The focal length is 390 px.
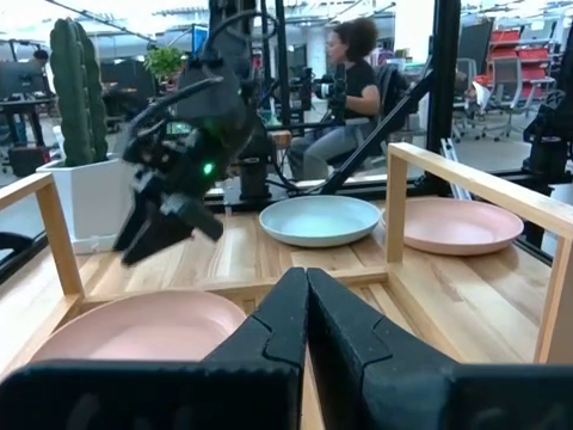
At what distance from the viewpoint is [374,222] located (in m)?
0.588

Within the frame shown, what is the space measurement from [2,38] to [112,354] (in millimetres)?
5024

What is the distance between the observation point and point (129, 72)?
4.044 metres

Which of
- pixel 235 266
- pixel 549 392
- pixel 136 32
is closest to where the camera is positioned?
pixel 549 392

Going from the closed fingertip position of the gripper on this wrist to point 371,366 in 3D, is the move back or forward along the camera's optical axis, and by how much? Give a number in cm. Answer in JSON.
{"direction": "back", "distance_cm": 5.2}

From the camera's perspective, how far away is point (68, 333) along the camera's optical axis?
35.2 centimetres

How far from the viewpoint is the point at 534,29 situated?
4276 millimetres

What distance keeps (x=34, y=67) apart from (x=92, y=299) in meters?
4.892

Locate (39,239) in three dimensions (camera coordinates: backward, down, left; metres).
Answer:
(-0.621, 0.040, 0.408)

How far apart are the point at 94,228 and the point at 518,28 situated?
5131 millimetres

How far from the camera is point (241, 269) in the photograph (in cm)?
53.3

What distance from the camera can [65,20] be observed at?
1.780 feet

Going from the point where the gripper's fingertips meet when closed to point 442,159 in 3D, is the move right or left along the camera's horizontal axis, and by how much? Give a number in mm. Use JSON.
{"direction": "right", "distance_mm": 126}

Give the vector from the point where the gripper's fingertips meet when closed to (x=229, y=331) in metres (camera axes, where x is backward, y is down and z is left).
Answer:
(-0.248, 0.089, 0.060)

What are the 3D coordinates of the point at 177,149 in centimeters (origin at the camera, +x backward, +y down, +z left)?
(-39.0, -6.6, 11.1)

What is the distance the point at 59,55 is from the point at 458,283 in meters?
0.625

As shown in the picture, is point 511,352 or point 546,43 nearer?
point 511,352

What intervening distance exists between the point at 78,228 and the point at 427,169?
0.520m

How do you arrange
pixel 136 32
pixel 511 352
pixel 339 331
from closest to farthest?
1. pixel 339 331
2. pixel 511 352
3. pixel 136 32

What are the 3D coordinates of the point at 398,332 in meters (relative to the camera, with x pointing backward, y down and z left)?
(-0.068, 0.021, -0.019)

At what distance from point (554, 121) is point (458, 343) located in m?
0.567

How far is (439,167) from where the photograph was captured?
30.6cm

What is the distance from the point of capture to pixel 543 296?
42.8 cm

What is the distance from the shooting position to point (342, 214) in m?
0.683

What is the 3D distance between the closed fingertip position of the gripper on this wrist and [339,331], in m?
0.040

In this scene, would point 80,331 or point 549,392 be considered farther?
point 80,331
